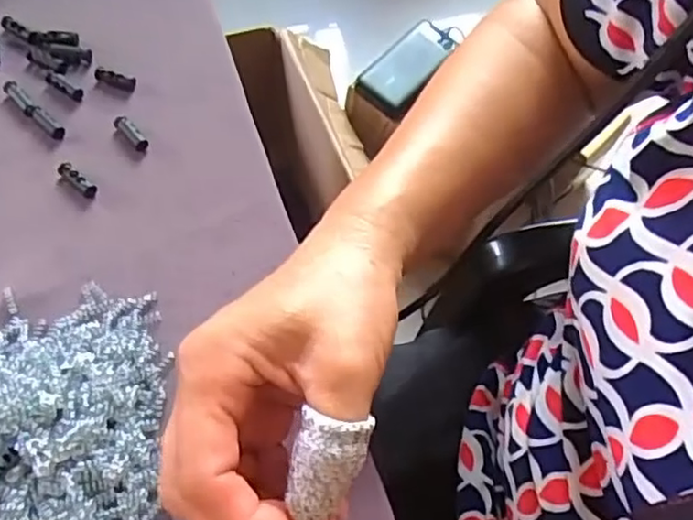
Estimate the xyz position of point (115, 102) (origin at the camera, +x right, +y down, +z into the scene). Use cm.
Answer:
(-14.1, -9.6, 40.4)

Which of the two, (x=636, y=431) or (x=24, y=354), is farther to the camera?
(x=24, y=354)

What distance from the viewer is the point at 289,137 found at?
3.016ft

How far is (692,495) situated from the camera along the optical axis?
0.692 ft

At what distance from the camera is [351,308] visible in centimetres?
24.1

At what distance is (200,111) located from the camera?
403 mm

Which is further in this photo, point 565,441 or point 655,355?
point 565,441

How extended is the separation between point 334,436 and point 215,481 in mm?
42

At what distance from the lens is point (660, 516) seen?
0.720ft

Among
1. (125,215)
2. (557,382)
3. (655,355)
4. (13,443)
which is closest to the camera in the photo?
(655,355)

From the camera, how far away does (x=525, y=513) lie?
1.028 feet

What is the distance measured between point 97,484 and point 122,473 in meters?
0.011

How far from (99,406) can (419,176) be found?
17.9 cm

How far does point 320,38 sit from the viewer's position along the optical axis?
6.958 feet

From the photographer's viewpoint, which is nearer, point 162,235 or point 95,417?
point 95,417

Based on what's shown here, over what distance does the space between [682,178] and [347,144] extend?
0.650m

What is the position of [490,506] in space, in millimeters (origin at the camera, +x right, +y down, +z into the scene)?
(81, 140, 374)

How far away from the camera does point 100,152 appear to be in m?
0.387

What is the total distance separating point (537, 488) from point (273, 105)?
0.685 m

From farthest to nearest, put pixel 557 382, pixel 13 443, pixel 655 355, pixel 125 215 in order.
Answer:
pixel 125 215, pixel 557 382, pixel 13 443, pixel 655 355

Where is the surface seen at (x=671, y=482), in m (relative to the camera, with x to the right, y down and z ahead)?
(0.107, 0.073, 0.218)

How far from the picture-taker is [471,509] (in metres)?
0.374

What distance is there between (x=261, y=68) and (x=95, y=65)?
47.2 centimetres
